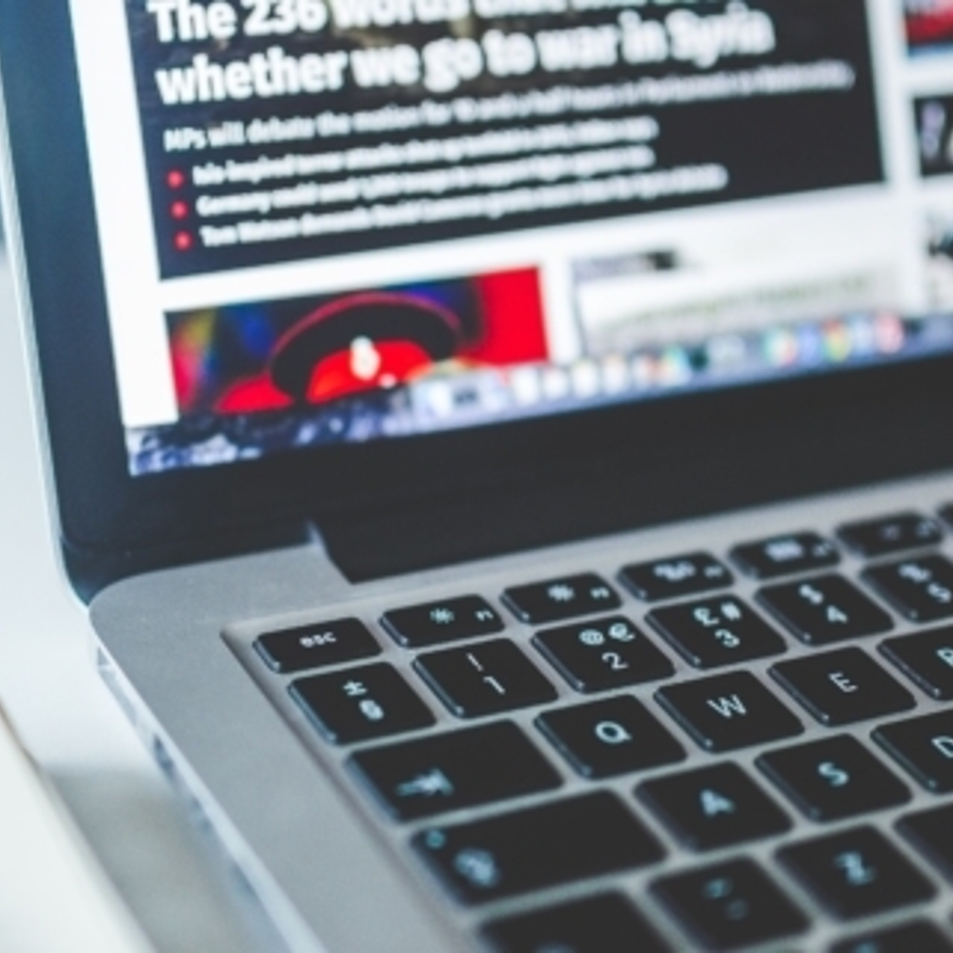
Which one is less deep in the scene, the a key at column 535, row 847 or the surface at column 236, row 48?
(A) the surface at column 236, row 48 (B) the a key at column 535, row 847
(B) the a key at column 535, row 847
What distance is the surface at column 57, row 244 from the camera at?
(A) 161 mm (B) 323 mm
(B) 323 mm
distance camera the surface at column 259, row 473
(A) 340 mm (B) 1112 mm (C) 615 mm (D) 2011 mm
(A) 340 mm
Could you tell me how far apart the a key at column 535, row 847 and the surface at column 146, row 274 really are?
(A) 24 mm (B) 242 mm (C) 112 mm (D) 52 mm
(C) 112 mm
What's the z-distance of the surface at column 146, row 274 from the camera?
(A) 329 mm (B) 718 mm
(A) 329 mm
